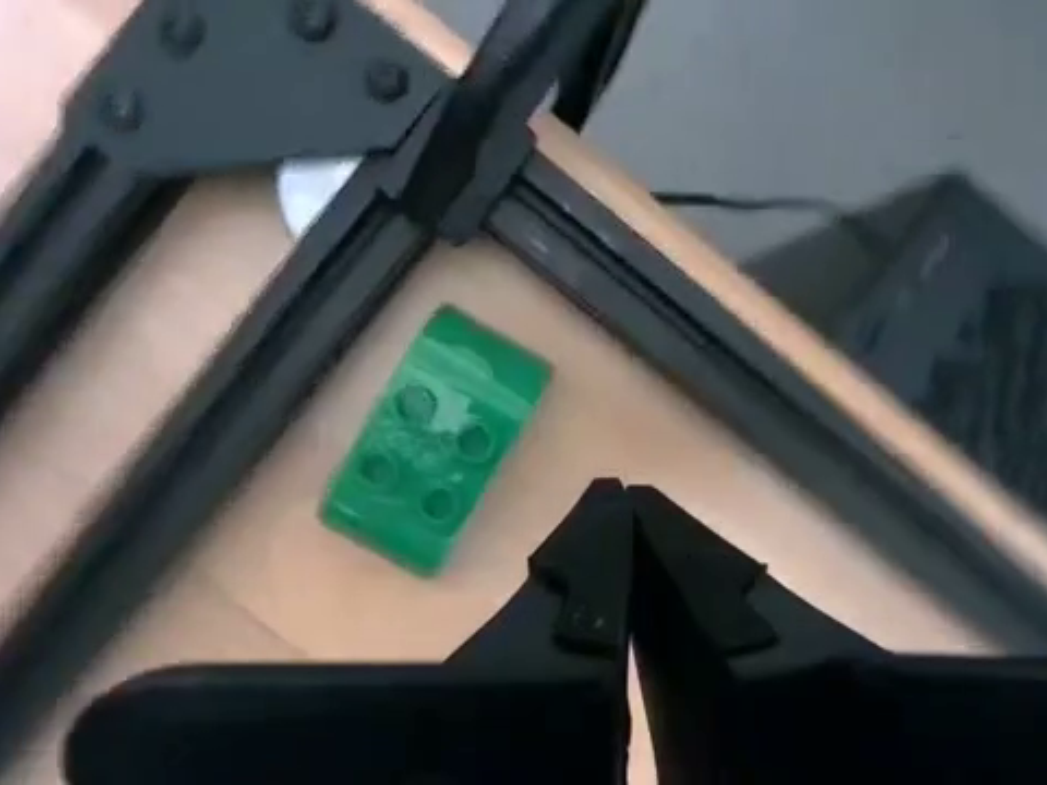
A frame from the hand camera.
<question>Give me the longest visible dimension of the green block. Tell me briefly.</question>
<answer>Roughly 5.8cm at its longest.</answer>
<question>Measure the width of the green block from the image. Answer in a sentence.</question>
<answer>It's about 3.0cm across.</answer>
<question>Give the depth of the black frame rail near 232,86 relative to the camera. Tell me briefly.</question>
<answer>15.2cm, roughly.</answer>
